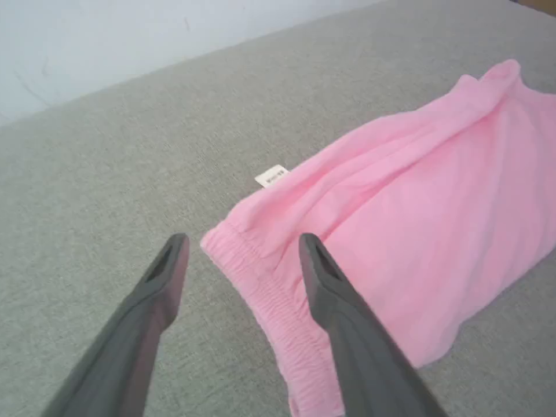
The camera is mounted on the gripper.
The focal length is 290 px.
Please tell me the depth of point 420,334 as seen from the camera.
=> 6.7in
Of point 435,373 and point 183,40, which sits deeper in the scene?
=> point 183,40
Tell me how far it is between point 97,273 and the gathered waistband located at 256,283.
=> 4.3in
the depth at the gathered waistband located at 256,283?
=> 6.7in
Does point 419,359 sit beyond the 13in mark from the camera? Write 1 for yes and 0 for no.
=> 0
Between point 171,139 and point 435,373, what's the distance?
=> 10.6in
need distance point 115,131 to point 420,334
=> 12.5in
How far is point 115,131 from where the picture was taken?
=> 11.1in
